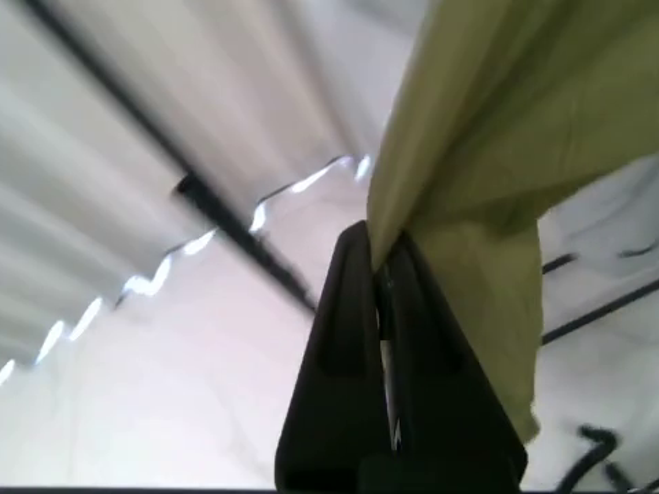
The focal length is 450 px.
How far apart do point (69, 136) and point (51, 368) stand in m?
0.861

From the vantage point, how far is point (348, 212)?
4.538 ft

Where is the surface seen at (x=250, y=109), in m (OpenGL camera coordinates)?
(-0.217, 0.381, -1.232)

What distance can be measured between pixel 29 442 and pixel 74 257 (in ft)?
1.977

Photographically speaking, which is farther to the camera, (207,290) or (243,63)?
(207,290)

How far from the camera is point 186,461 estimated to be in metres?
1.151

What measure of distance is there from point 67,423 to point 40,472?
14.5 centimetres

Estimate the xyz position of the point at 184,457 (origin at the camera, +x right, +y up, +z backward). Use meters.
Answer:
(-0.377, -0.551, -1.158)

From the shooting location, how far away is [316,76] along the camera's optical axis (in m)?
1.203

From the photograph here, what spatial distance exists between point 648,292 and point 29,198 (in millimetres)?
1513

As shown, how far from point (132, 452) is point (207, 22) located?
1138mm

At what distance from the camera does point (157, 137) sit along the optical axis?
438 millimetres

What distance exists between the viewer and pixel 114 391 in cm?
136.6

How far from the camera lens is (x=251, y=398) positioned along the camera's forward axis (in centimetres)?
117.5

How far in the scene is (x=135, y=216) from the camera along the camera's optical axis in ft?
4.602

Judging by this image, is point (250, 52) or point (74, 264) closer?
point (250, 52)

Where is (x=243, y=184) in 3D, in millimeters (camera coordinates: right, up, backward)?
(-274, 201, -1434)

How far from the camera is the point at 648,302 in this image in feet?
3.038

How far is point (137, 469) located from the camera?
3.906 ft

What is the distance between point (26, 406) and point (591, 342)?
1688 millimetres

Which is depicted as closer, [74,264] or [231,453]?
[231,453]
